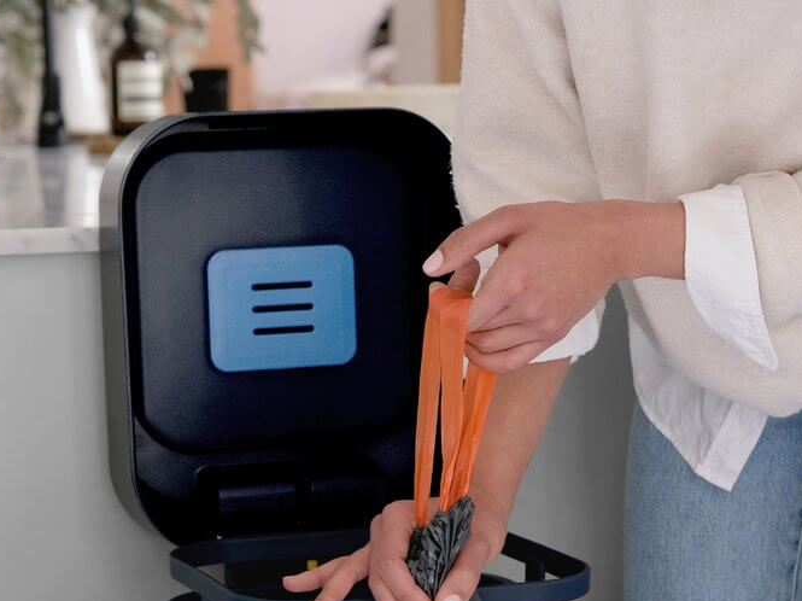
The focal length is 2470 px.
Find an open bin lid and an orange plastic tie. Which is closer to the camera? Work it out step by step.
Open bin lid: pixel (268, 315), depth ~ 166.2 cm
Orange plastic tie: pixel (452, 403), depth ~ 145.3 cm
Compare the depths: 145.3 < 166.2
Closer to the camera: orange plastic tie
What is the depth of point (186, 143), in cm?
162.1
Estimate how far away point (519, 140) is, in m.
1.585
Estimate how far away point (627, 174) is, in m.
1.546
